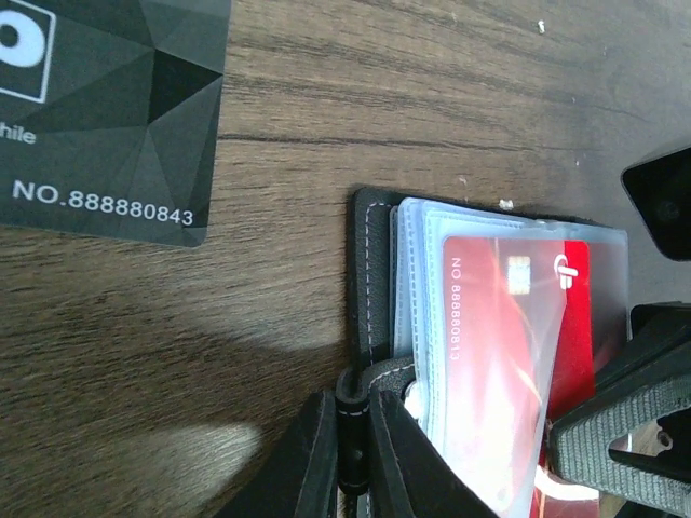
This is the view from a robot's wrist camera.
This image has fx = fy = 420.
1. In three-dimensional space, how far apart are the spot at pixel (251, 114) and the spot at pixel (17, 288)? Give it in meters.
0.052m
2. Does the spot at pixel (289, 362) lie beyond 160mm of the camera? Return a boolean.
false
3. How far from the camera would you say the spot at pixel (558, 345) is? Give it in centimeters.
12.9cm
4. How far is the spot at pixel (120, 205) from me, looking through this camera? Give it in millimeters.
73mm
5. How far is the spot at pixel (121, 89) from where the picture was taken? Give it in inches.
2.9in
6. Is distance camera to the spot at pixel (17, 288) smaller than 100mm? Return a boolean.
true
